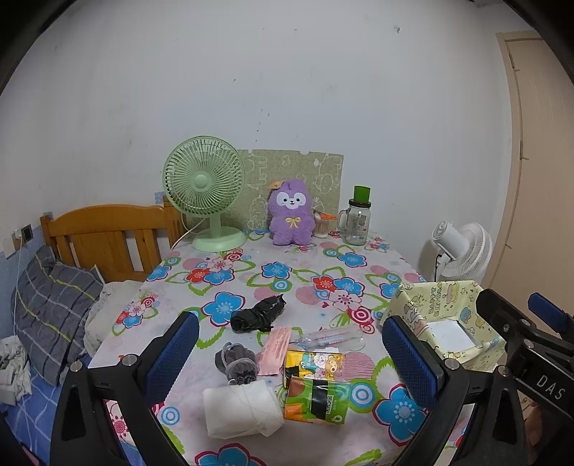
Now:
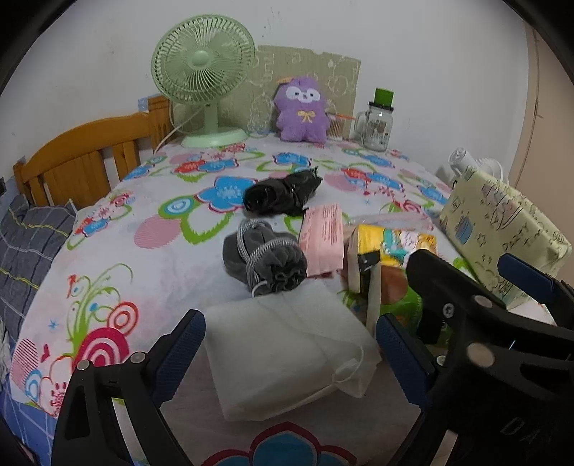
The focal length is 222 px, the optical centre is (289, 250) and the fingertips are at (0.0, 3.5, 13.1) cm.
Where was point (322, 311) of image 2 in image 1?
[258, 396]
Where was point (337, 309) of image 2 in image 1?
[266, 396]
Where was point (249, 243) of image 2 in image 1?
[227, 358]
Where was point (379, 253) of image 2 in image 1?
[298, 367]
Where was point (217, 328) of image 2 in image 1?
[209, 397]
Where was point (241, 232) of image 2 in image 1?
[223, 351]
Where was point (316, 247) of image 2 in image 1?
[268, 359]
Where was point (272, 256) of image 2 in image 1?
[236, 368]
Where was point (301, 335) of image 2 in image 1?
[245, 405]
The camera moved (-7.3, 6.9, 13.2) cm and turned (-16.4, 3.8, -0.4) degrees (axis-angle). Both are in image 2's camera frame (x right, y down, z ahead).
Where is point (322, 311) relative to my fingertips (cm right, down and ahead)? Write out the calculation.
Match in image 1: (258, 396)
Lens distortion: too large to triangulate
Depth ≈ 12.5 cm
Right of the camera ≈ 2.0 cm
Down from the camera ≈ 3.6 cm
Offset = (right, down, depth) - fingertips = (2.0, 3.6, 12.5) - (0.0, 3.5, 13.1) = (2.0, 0.1, -0.6) cm
Between the fingers? yes
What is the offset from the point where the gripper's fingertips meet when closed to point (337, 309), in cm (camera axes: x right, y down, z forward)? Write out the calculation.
Match in image 1: (266, 396)
Lens distortion: too large to triangulate
Depth ≈ 12.6 cm
Right of the camera ≈ 2.9 cm
Down from the camera ≈ 3.5 cm
Offset = (right, down, depth) - fingertips = (2.9, 3.5, 12.6) - (0.0, 3.5, 13.1) = (2.9, 0.0, -0.5) cm
Between the fingers? maybe
